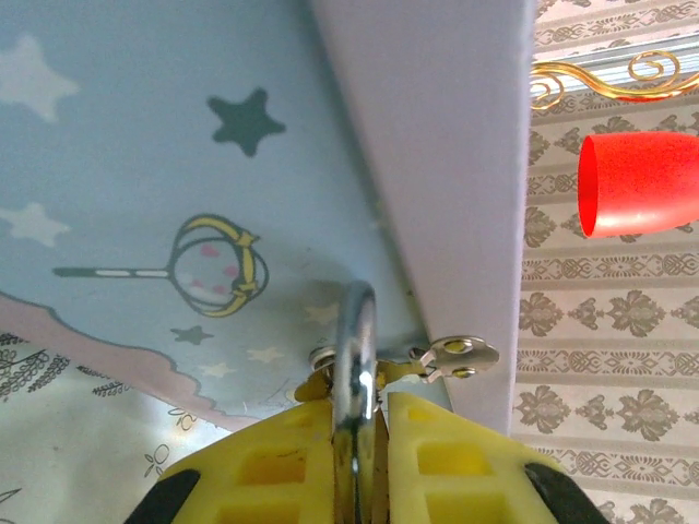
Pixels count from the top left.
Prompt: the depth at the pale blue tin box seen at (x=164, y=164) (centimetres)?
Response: Roughly 5.3 centimetres from the viewpoint.

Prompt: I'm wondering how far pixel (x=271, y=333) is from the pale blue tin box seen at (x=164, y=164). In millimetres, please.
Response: 43 millimetres or so.

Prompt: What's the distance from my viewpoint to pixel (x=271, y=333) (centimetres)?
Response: That's 8.6 centimetres.

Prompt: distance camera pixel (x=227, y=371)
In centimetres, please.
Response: The depth is 10.1 centimetres.

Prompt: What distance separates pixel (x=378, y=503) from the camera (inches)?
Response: 2.7 inches or so.

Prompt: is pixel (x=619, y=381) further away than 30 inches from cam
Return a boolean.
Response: false

